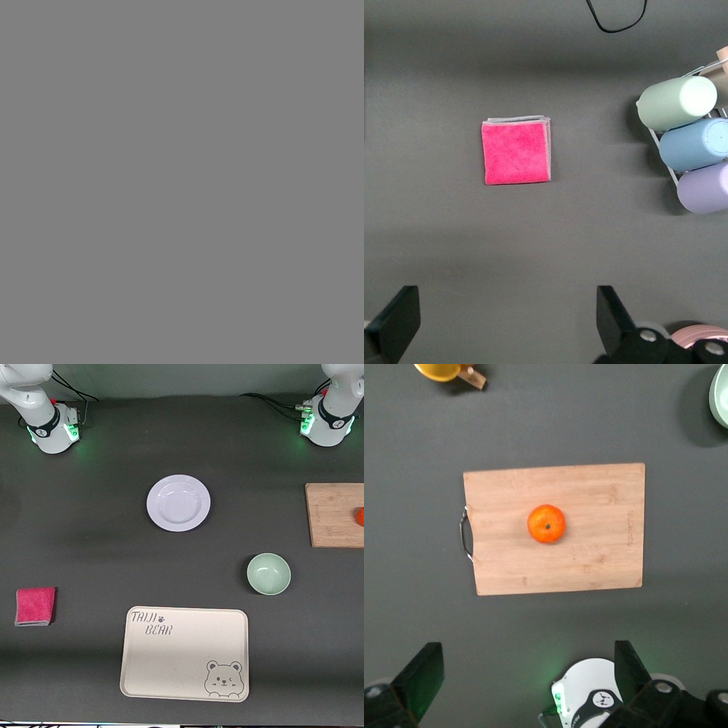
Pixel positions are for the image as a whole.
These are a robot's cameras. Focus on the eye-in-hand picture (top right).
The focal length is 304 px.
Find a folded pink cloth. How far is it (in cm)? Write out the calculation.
Pixel: (516, 152)
Endpoints: (483, 152), (550, 148)
Apparent size = √((550 - 483)² + (152 - 148)²) = 67 px
Physical size ≈ 12.4 cm
Depth = focal length · physical size / apparent size = 304 · 12.4 / 67 = 56.3 cm
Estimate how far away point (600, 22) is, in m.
0.536
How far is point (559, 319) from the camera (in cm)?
60.7
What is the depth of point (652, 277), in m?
0.589
